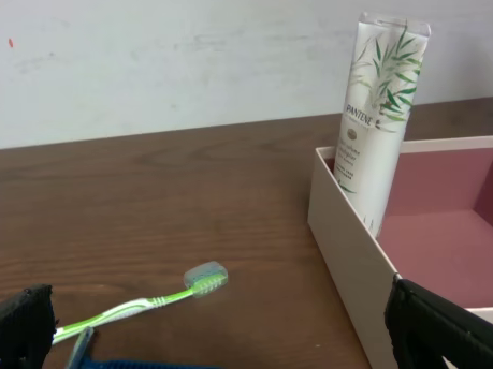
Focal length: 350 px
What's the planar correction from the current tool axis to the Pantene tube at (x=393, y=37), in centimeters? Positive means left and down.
[-12.6, -5.4]
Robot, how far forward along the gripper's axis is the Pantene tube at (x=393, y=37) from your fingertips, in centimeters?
19.0
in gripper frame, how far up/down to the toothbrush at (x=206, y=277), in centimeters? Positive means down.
14.9
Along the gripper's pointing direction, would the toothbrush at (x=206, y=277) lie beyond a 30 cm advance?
no
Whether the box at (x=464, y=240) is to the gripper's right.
yes
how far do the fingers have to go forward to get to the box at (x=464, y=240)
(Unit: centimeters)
21.6
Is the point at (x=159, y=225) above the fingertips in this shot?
yes
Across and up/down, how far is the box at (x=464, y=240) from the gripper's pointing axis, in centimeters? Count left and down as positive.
[-25.4, 14.0]
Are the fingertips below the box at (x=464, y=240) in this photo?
yes
